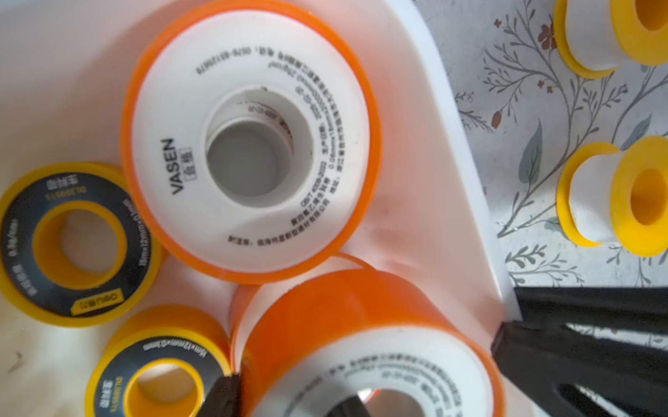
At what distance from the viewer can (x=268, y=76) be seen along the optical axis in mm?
83

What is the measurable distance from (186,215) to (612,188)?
0.208 m

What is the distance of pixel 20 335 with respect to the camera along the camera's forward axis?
101 millimetres

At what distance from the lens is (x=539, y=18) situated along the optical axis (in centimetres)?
17.9

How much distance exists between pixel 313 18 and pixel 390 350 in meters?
0.079

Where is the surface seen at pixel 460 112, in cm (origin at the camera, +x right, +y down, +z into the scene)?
(6.1, -4.4, 16.8)

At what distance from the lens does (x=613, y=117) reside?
0.668ft

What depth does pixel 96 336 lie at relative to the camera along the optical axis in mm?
115

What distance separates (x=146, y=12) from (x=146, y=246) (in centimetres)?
7.0

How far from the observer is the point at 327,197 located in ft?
0.299

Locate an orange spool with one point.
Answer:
[349, 314]

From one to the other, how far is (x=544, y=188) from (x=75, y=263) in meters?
0.226

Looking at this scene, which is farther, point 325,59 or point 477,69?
point 477,69

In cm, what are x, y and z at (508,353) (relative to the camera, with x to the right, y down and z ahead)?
(5.0, 4.0, 10.1)

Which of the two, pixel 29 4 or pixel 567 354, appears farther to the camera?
pixel 567 354

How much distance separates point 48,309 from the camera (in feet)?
0.312

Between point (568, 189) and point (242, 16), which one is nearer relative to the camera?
point (242, 16)

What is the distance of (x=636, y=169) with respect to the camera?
0.610ft
